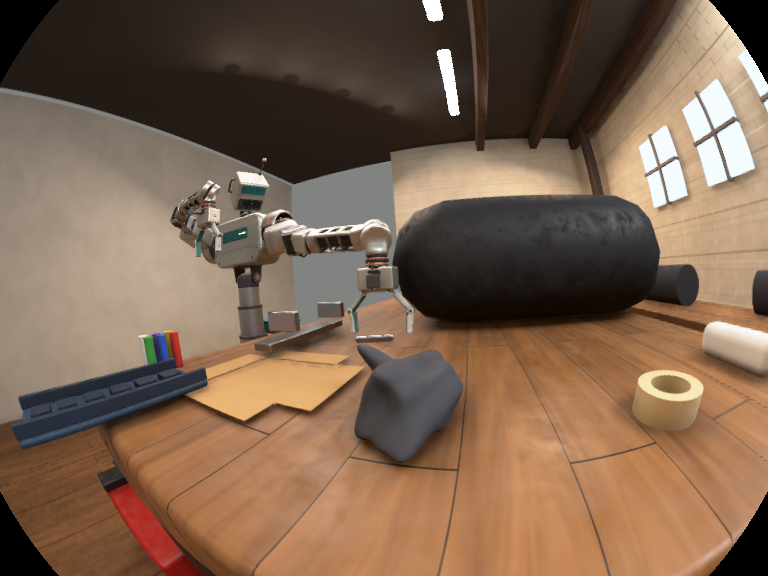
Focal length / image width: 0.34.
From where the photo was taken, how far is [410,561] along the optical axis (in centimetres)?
9.2

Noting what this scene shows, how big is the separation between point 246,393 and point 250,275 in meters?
1.065

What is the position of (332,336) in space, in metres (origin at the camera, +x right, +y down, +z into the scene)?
(-0.157, 0.148, 0.781)

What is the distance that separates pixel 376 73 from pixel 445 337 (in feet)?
9.203

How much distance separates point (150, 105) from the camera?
5.220 ft

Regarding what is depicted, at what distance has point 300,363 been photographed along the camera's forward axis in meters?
0.497

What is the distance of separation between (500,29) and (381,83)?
142.9cm

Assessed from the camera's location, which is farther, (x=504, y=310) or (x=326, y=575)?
(x=504, y=310)

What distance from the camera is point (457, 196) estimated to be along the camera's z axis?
3770 mm

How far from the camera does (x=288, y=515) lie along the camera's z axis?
12.8 cm

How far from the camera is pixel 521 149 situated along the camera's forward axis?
3.381 meters

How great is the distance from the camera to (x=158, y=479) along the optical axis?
0.125 metres

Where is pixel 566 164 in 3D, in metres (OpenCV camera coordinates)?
(2.923, -1.978, 3.155)

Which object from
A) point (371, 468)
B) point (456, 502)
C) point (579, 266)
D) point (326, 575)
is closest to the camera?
point (326, 575)

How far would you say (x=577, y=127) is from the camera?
8.458 feet

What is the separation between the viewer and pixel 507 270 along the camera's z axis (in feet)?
2.037

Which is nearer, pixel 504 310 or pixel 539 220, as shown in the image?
pixel 539 220

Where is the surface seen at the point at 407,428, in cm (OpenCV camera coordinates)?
(2.1, 12.3, 20.6)

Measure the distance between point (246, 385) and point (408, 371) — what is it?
0.947 feet

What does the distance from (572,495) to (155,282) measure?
3.716m

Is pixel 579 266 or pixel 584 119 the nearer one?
pixel 579 266

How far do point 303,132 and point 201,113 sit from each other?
4.910ft

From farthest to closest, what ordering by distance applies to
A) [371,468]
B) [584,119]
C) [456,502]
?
[584,119] > [371,468] > [456,502]
